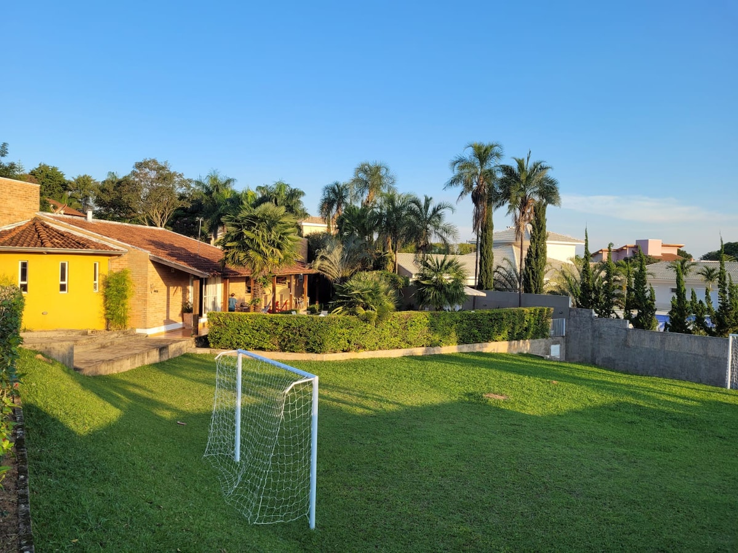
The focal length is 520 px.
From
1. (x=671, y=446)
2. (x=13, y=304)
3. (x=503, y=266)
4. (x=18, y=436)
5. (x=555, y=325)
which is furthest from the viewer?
(x=503, y=266)

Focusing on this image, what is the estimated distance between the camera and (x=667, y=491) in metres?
7.66

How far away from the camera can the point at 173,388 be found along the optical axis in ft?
41.7

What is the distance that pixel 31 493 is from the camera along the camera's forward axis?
4.70 meters

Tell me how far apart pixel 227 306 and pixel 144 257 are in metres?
5.85

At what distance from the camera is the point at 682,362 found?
1939 cm

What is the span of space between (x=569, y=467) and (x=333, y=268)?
24013 mm

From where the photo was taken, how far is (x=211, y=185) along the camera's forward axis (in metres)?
50.9

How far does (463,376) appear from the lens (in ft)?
52.8

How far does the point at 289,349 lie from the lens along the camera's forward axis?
58.1ft

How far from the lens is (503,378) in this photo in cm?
1616

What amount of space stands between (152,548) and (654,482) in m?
7.28

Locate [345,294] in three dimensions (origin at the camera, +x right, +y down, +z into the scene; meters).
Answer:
(-0.84, 0.62, 18.36)

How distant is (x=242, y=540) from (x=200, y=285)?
60.5 feet

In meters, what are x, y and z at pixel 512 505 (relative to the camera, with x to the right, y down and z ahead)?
(1.89, 3.03, 6.82)

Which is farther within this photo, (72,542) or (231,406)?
(231,406)

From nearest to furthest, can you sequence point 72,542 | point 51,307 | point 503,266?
point 72,542
point 51,307
point 503,266

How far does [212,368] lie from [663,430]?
11947mm

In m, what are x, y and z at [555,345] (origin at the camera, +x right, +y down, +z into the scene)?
(8.58, 3.16, 23.88)

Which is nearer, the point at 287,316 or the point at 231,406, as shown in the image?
the point at 231,406

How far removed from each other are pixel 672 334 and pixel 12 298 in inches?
824

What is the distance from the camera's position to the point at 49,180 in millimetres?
51938

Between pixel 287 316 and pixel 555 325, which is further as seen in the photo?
pixel 555 325
